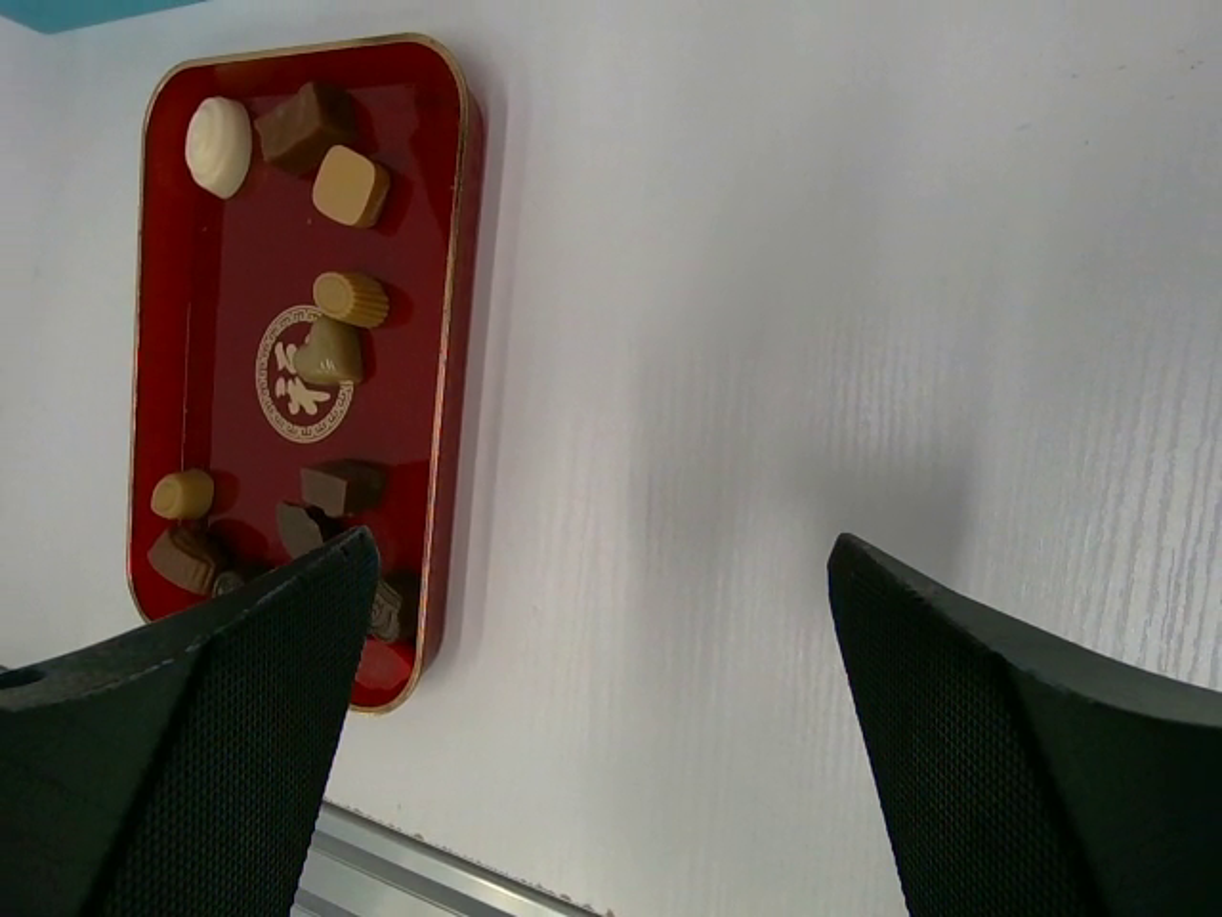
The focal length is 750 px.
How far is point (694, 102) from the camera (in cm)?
22.6
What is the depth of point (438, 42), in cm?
24.4
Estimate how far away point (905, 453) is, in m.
0.206
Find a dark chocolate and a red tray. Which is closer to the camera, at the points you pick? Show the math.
Dark chocolate: at (312, 123), depth ≈ 27.0 cm
Red tray: at (231, 266), depth ≈ 31.5 cm
Compare the depths: 27.0 < 31.5
Answer: dark chocolate
